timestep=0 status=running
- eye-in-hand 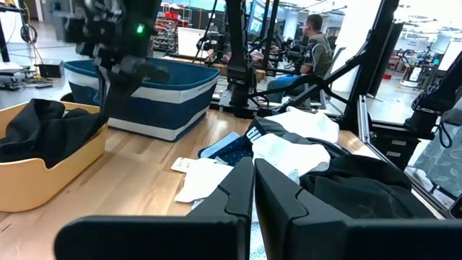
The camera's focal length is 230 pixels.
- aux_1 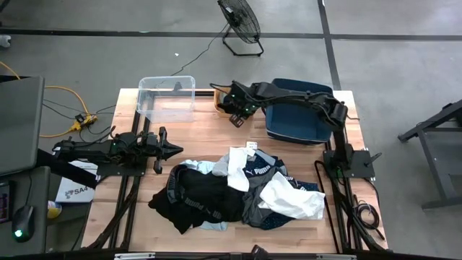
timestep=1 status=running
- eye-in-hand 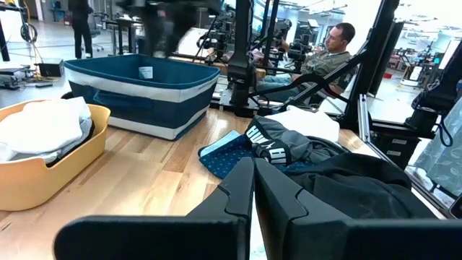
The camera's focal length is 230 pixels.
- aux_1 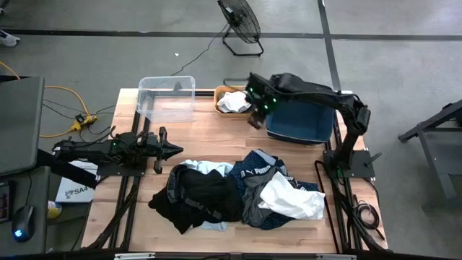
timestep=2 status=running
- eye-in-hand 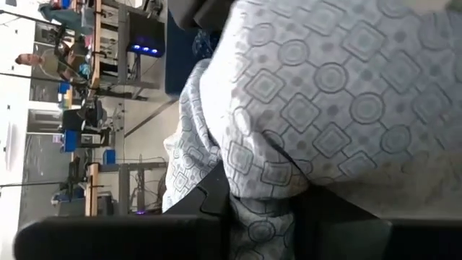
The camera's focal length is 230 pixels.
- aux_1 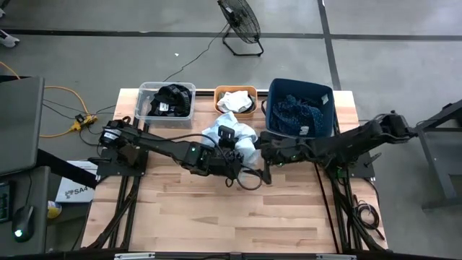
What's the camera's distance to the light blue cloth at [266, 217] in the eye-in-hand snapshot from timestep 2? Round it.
About 7 cm.
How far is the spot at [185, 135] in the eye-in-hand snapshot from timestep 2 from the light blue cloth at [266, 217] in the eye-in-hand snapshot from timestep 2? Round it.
approx 5 cm
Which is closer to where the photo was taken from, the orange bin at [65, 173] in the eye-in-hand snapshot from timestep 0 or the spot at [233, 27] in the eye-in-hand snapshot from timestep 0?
The orange bin at [65, 173] in the eye-in-hand snapshot from timestep 0 is nearer the lens.
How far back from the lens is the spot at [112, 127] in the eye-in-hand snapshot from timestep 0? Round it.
56 cm, roughly.
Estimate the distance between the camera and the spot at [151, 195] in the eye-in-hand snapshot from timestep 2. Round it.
The spot at [151, 195] in the eye-in-hand snapshot from timestep 2 sits about 303 cm away.
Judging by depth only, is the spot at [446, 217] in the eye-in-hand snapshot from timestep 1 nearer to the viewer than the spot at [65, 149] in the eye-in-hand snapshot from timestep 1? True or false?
False
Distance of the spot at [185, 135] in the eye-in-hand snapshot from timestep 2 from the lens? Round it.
10 cm or so.
